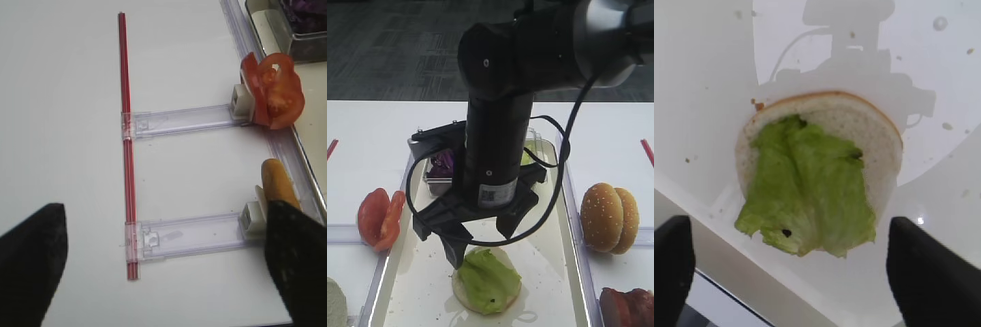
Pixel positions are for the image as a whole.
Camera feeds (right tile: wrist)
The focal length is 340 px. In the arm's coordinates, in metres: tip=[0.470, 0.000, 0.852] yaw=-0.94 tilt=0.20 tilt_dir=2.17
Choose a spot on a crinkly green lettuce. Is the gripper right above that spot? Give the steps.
Crinkly green lettuce: pixel (807, 186)
Where the gripper would land: (810, 182)
Offset right in the image ≈ -0.002 m
Offset up in the image ≈ -0.004 m
Image right, in the arm's axes = (cos(yaw), sin(yaw)) = (cos(-0.94), sin(-0.94)) = (0.590, -0.808)
Image up, in the arm's axes = (-sin(yaw), cos(yaw)) = (0.808, 0.590)
Move = offset right × image right + offset up × image up = -0.002 × (0.590, -0.808) + (-0.004) × (0.808, 0.590) = (-0.004, -0.001) m
Target = tip + move = (0.470, 0.000) + (-0.004, -0.001) = (0.466, -0.001) m
Distance to move = √((-0.004)² + (-0.001)²) = 0.004 m
Lined up (within 0.02 m)? 0.004 < 0.02, so yes
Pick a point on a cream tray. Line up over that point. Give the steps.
Cream tray: pixel (671, 95)
Where the gripper would land: (810, 182)
Offset right in the image ≈ -0.082 m
Offset up in the image ≈ 0.032 m
Image right, in the arm's axes = (cos(yaw), sin(yaw)) = (cos(-0.94), sin(-0.94)) = (0.590, -0.808)
Image up, in the arm's axes = (-sin(yaw), cos(yaw)) = (0.808, 0.590)
Move = offset right × image right + offset up × image up = -0.082 × (0.590, -0.808) + 0.032 × (0.808, 0.590) = (-0.023, 0.085) m
Target = tip + move = (0.470, 0.000) + (-0.023, 0.085) = (0.447, 0.085) m
Distance to move = √((-0.023)² + 0.085²) = 0.088 m
Lined up before the move (within 0.02 m)? 0.088 ≥ 0.02, so no
